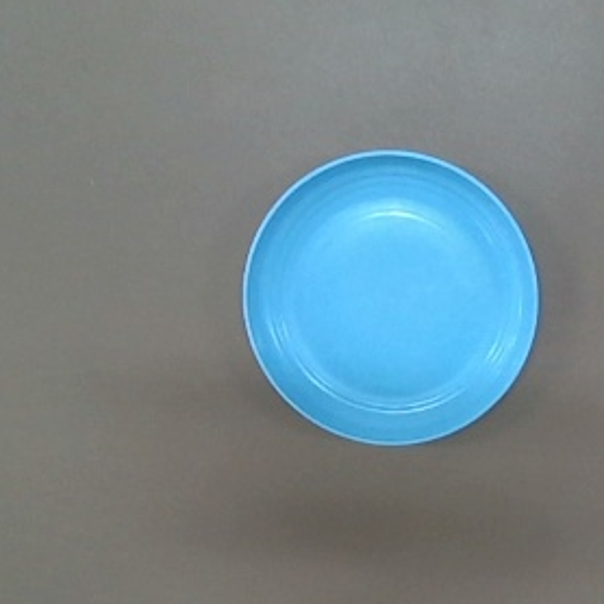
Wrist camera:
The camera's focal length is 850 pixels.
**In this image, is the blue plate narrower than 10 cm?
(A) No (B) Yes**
(A)

